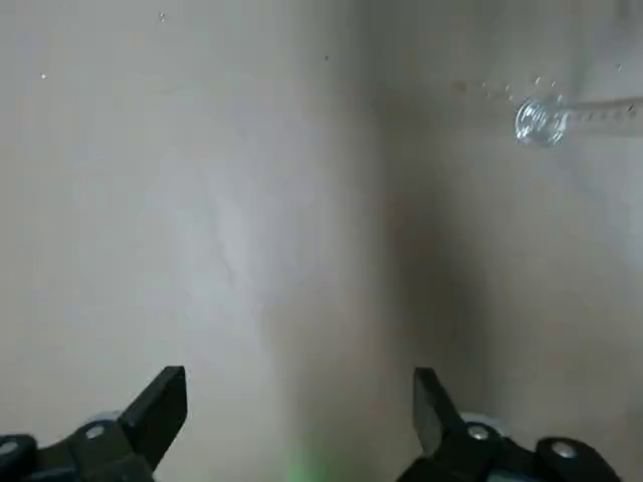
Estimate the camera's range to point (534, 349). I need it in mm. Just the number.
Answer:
544
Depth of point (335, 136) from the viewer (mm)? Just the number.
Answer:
468
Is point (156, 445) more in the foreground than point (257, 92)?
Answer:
yes
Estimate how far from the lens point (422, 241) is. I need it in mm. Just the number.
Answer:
503
